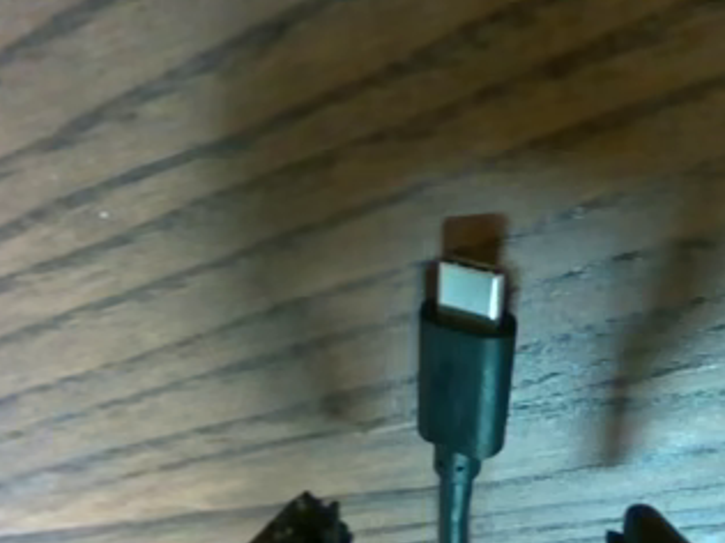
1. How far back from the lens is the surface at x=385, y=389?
About 10.8cm.
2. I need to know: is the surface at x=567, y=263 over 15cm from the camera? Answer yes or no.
No.
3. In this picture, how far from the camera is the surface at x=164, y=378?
About 11.6cm.
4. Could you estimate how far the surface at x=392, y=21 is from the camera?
About 8.2cm.
